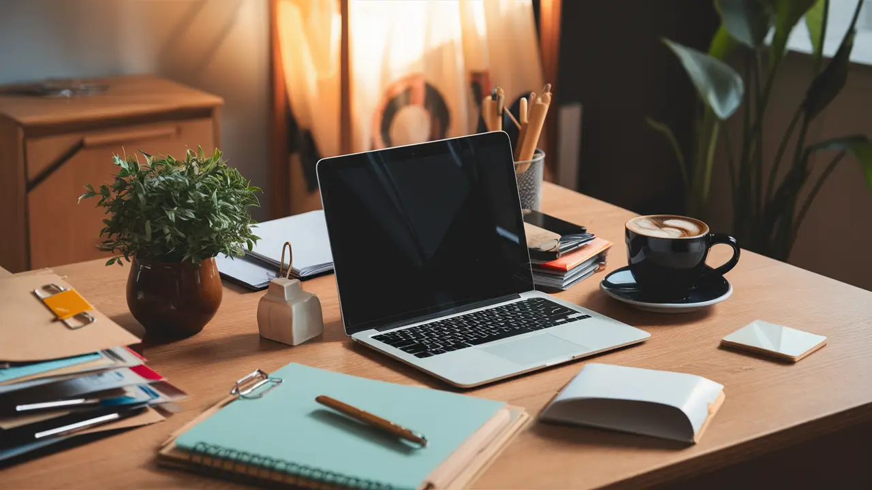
Of the open laptop located at (x=448, y=263) and the mint green notebook located at (x=338, y=434), the camera is farther from the open laptop.
The depth of the black saucer located at (x=657, y=304) is 1.39 meters.
Measured point to point, the open laptop located at (x=448, y=263) and the laptop keyboard located at (x=479, y=327) are 0.09 meters apart.
In the real world, the longest dimension of the black saucer located at (x=657, y=304) is about 0.14 meters.
The actual length of the mint green notebook located at (x=338, y=434) is close to 0.27 meters.
